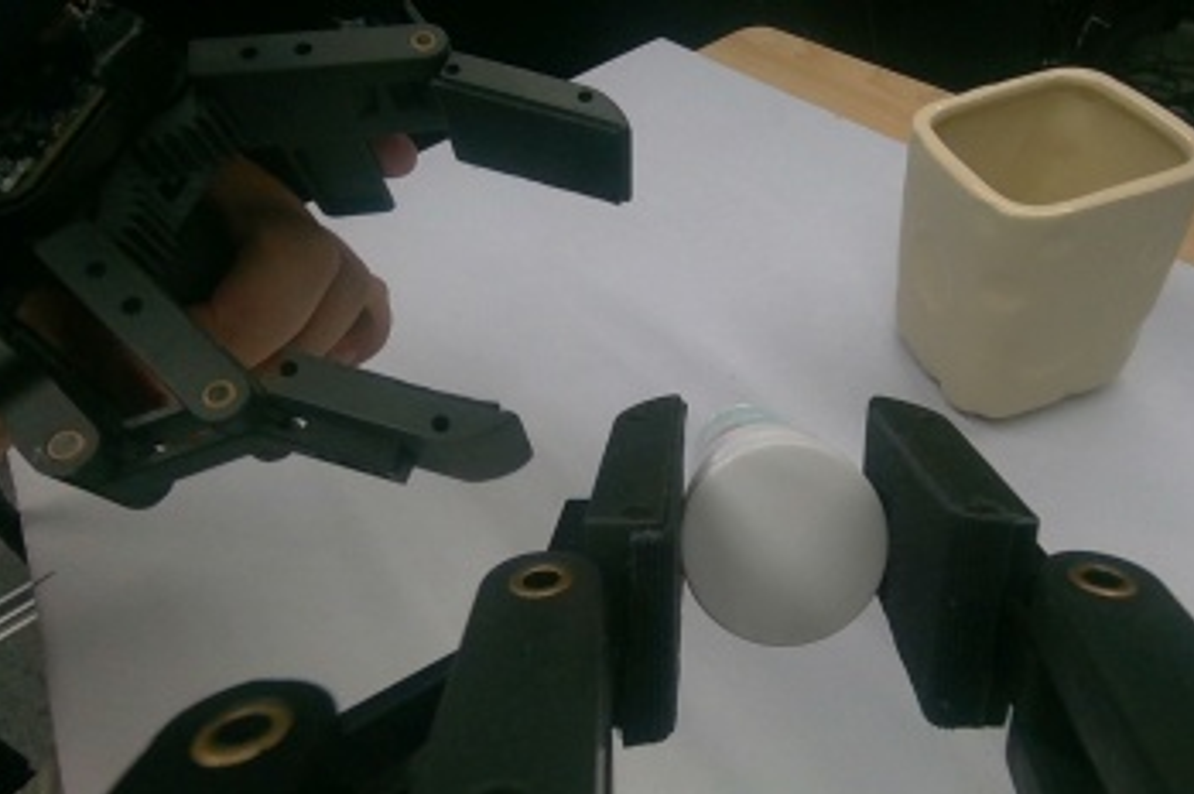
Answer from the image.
To grasp the cream square cup, what opening width is needed? Use millimeters. No need to be exact.
Answer: around 99 millimeters
